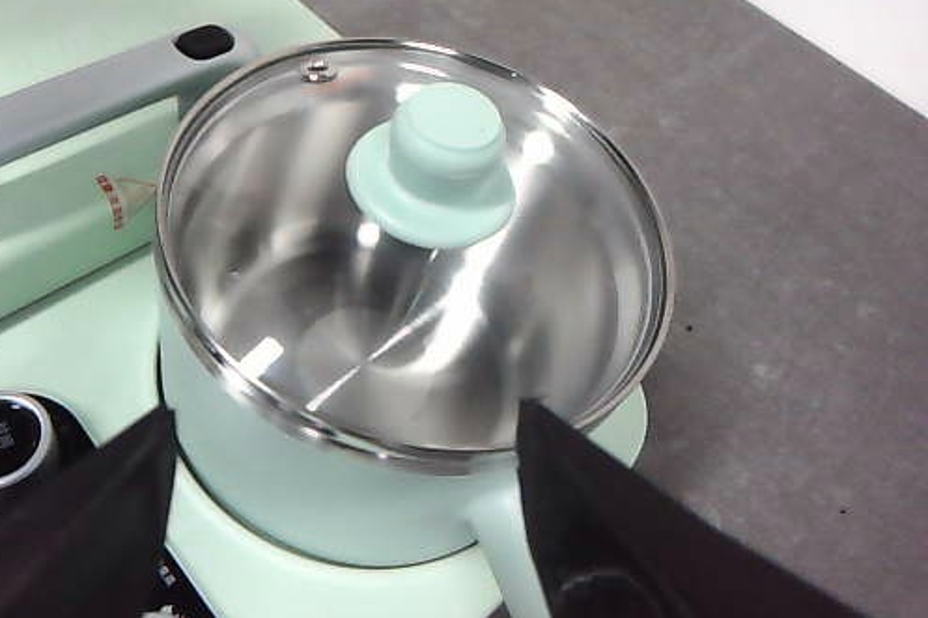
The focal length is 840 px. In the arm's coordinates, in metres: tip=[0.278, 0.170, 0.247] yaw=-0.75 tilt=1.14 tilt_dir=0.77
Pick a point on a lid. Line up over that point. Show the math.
Lid: at (449, 174)
Going straight down, the gripper lands: below the picture
Error right in the picture ≈ 0.032 m
Error up in the picture ≈ 0.101 m
Picture right, in the arm's axes = (cos(yaw), sin(yaw)) = (cos(-0.75), sin(-0.75)) = (0.732, -0.682)
Picture up, in the arm's axes = (-sin(yaw), cos(yaw)) = (0.682, 0.732)
Move = error right · picture right + error up · picture up = 0.032 · (0.732, -0.682) + 0.101 · (0.682, 0.732) = (0.092, 0.052) m
Goal = tip + move = (0.278, 0.170) + (0.092, 0.052) = (0.370, 0.222) m
Length of the move = √(0.092² + 0.052²) = 0.106 m
Lined up to begin with (within 0.02 m)? 0.106 ≥ 0.02, so no
